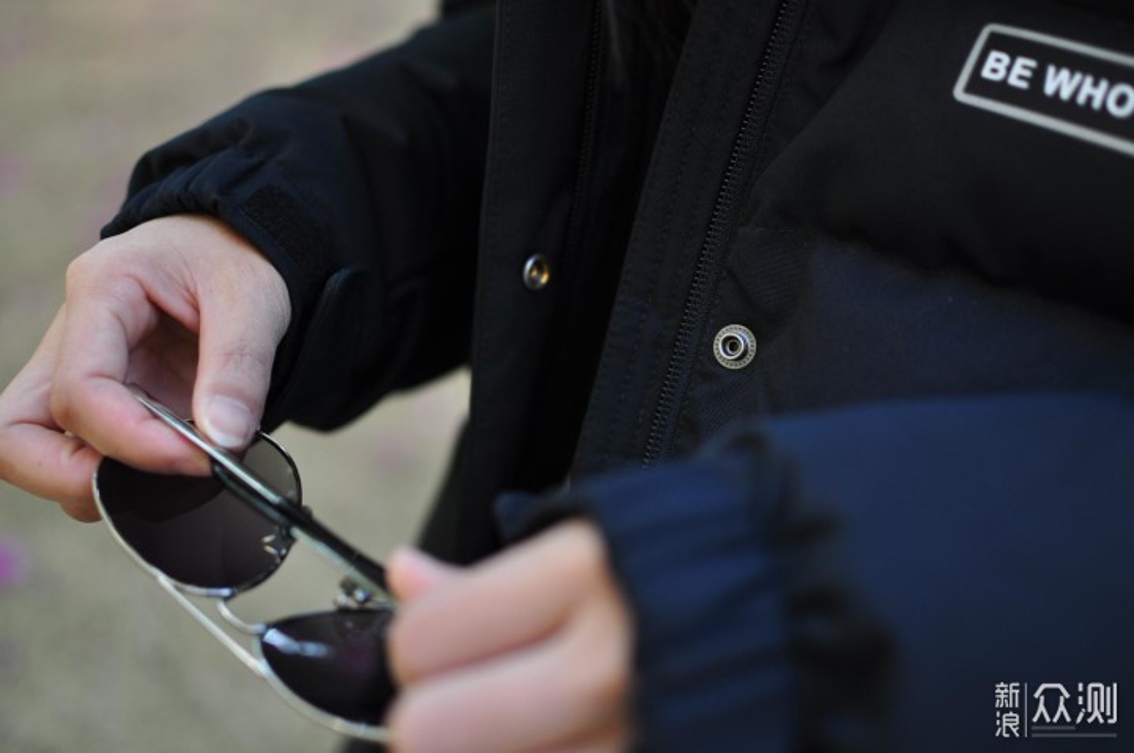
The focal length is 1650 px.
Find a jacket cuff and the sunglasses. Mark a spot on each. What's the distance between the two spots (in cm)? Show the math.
Jacket cuff: pixel (252, 219), depth ≈ 51.8 cm
Sunglasses: pixel (241, 558), depth ≈ 47.9 cm
Gap across the image ≈ 10.2 cm
Depth gap = 51.8 - 47.9 = 3.9 cm
Distance = sqrt(gap across the image^2 + depth gap^2) = sqrt(10.2^2 + 3.9^2) = 10.9 cm
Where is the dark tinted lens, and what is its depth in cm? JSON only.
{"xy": [196, 520], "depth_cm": 47.8}
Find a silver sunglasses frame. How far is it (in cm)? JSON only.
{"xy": [293, 528], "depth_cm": 46.4}
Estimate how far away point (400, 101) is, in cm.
57.9
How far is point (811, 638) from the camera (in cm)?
35.2
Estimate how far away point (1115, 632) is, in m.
0.368
